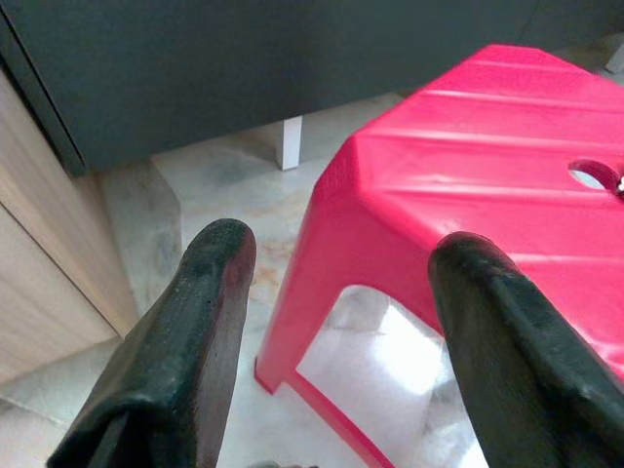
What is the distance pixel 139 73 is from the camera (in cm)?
43.7

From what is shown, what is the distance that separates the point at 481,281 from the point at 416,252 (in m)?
0.137

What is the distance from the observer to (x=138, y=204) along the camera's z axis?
2.488ft

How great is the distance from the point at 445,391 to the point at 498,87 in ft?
1.573

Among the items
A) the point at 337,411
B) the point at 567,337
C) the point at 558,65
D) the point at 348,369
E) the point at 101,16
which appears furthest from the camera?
the point at 348,369

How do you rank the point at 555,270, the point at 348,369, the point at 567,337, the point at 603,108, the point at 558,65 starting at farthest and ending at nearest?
the point at 348,369 → the point at 558,65 → the point at 603,108 → the point at 555,270 → the point at 567,337

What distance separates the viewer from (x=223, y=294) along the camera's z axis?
2.76 inches

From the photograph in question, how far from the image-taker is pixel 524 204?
22.2 centimetres

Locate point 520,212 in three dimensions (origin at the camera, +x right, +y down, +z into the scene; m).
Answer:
(0.115, -0.012, 0.218)

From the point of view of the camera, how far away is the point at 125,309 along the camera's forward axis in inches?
21.42

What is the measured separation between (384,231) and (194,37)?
35.0 cm

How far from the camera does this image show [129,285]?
2.137ft

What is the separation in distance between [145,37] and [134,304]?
39.8 cm

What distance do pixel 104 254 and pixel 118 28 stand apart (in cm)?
30.2

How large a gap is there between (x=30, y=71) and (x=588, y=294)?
1.602ft

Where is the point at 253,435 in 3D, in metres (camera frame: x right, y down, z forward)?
(-0.081, 0.276, 0.539)

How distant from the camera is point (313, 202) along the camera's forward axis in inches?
10.38

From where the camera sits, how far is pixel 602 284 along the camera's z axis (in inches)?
7.65

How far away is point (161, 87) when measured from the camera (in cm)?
46.1

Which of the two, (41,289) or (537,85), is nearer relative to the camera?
(537,85)

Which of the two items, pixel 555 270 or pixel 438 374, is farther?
pixel 438 374

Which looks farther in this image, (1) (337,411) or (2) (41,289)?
(1) (337,411)

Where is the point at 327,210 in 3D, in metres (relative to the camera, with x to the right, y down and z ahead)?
(0.009, -0.015, 0.249)
